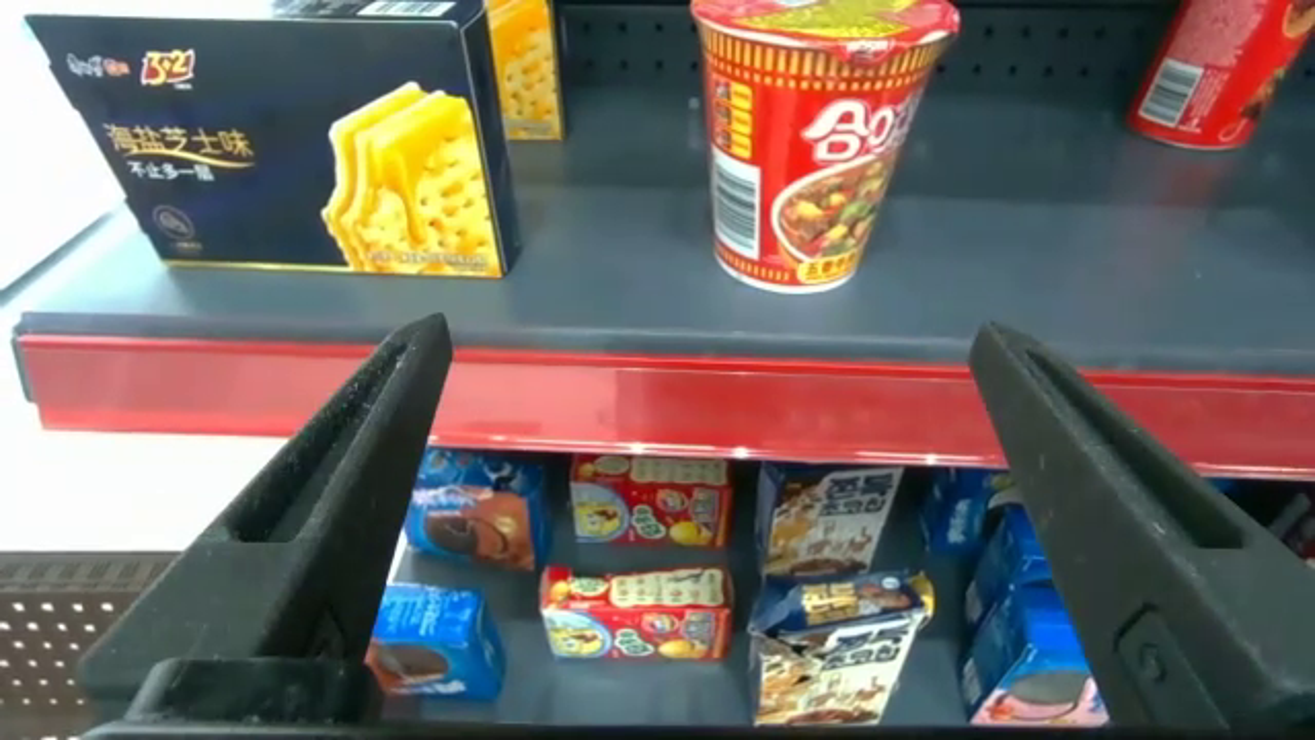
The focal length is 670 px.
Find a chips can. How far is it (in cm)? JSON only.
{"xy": [1235, 40], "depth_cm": 33.6}
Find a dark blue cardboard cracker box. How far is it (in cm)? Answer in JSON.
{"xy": [294, 122], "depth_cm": 23.0}
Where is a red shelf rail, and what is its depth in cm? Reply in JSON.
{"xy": [709, 408], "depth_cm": 23.7}
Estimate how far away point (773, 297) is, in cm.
25.4
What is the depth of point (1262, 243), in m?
0.289
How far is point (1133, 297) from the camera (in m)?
0.257
